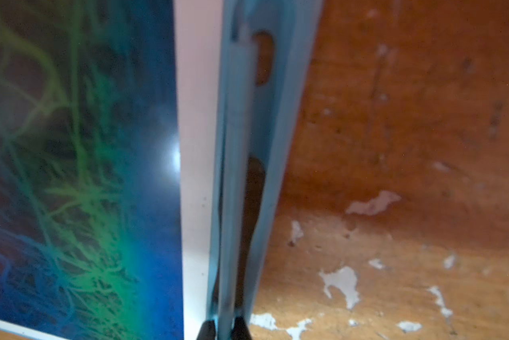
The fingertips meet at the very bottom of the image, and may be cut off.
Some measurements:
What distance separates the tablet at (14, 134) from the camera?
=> 7.1 cm
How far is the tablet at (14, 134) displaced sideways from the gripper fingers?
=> left: 5.6 cm
